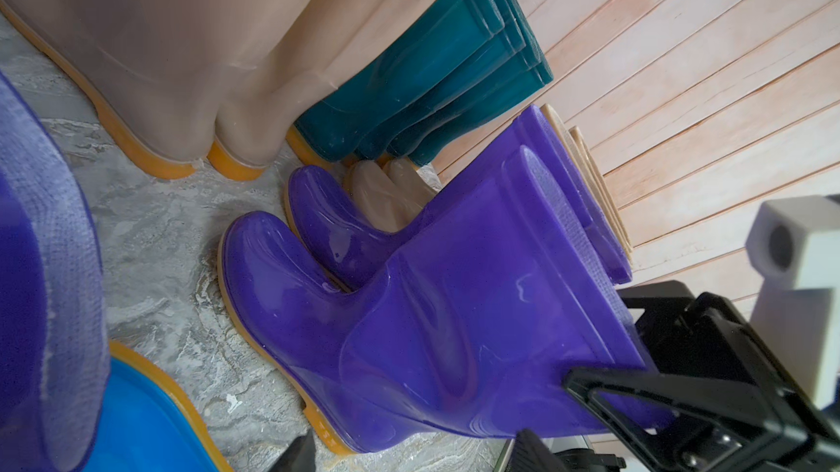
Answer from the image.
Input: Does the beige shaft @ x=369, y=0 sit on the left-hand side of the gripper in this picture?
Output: Yes
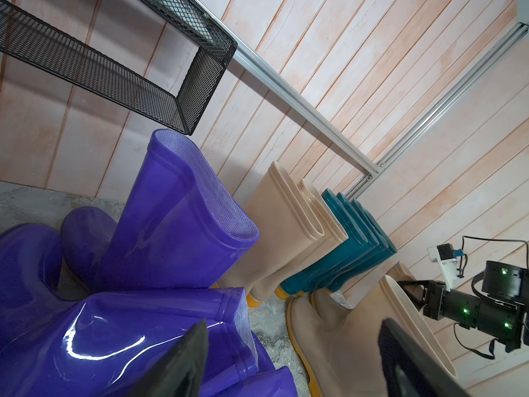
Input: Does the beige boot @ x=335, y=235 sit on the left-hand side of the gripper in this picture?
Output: No
